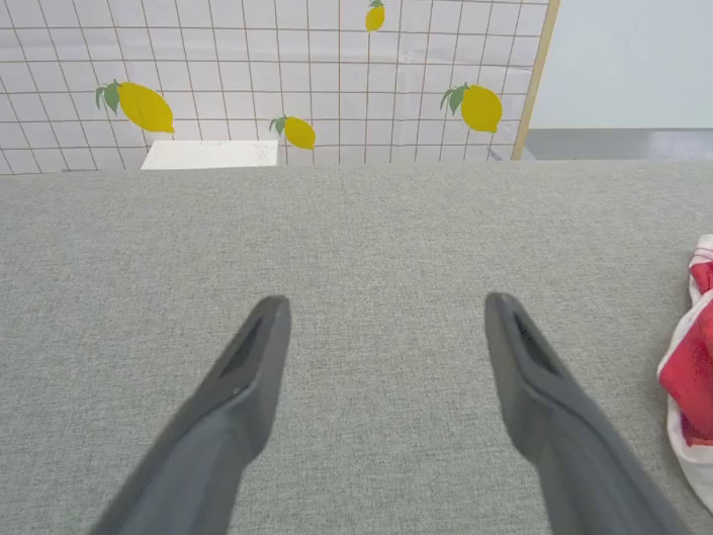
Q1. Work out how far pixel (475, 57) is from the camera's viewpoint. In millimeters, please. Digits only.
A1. 839

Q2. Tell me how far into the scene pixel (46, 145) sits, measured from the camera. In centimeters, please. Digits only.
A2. 87.0

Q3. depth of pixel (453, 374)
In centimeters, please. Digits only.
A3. 24.0

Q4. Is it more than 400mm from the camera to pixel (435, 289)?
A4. No

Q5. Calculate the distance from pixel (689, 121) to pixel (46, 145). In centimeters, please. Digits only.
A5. 138.1

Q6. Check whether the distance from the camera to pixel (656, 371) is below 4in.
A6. No

